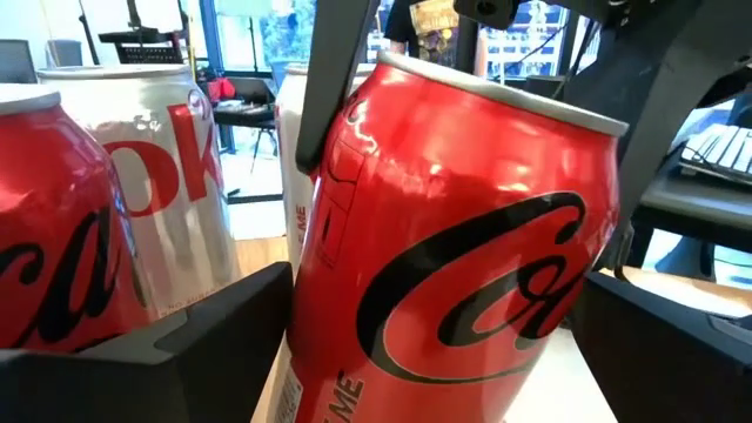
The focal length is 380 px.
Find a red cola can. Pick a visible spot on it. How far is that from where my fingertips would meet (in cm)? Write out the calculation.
Where the fingertips would meet: pixel (414, 282), depth ≈ 11.0 cm
Red cola can: pixel (463, 219), depth ≈ 6.2 cm
Forward = object depth − fingertip depth = 6.2 − 11.0 = -4.8 cm
Right of the fingertips ≈ 0.4 cm
Down from the fingertips ≈ -1.8 cm
Distance = √(forward² + right² + down²) = √((-4.8)² + 0.4² + (-1.8)²) = 5.1 cm
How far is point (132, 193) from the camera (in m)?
0.15
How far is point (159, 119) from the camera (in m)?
0.15
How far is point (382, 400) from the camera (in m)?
0.08
